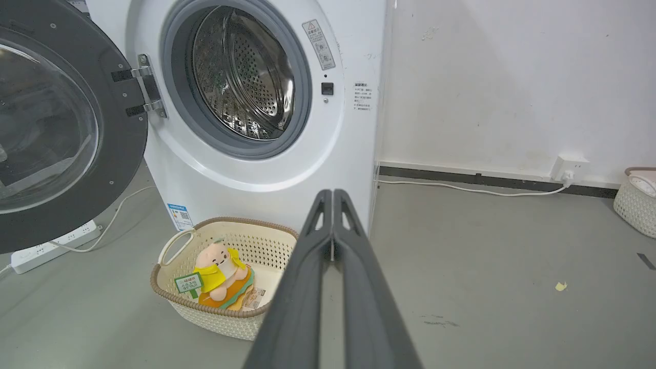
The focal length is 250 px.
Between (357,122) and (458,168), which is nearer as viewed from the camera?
(357,122)

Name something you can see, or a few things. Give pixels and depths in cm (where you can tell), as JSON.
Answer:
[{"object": "socket", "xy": [568, 166], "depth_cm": 86.2}, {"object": "white cable", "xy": [460, 188]}]

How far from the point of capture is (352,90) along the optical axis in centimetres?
43.6

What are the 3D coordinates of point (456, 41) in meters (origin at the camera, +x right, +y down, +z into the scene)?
(0.413, -0.445, 0.792)

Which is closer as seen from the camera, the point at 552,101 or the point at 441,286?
the point at 441,286

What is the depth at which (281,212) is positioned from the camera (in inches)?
24.91

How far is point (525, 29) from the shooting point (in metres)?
0.73

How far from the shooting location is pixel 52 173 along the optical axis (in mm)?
452

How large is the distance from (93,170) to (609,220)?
1.48 metres

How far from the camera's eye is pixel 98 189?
1.707 feet

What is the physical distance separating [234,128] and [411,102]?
2.087 feet

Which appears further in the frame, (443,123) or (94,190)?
(443,123)

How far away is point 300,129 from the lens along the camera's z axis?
524 millimetres

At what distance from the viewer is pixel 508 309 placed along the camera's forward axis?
582mm

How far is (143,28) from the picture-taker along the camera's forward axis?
49.9 cm

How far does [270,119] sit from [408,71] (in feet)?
1.81

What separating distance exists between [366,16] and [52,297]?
3.342ft

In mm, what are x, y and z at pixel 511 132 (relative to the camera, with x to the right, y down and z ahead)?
(661, -175, 888)
